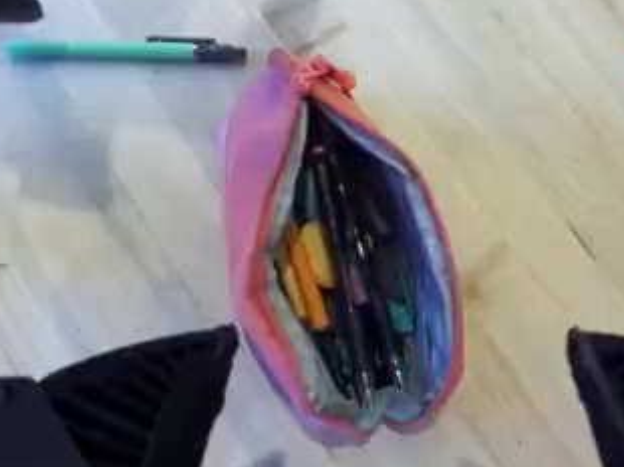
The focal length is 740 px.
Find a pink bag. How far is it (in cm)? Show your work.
Location: (341, 258)
Opposite edges: (305, 54), (369, 435)
Size in pixels = √((369 − 305)² + (435 − 54)²) = 386 px
True size ≈ 20.5 cm
Distance from the camera = focal length × true size ÷ size in pixels = 740 × 20.5 ÷ 386 = 39.3 cm
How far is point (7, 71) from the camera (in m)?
0.46
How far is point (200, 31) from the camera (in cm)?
48.7
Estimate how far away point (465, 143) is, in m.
0.49
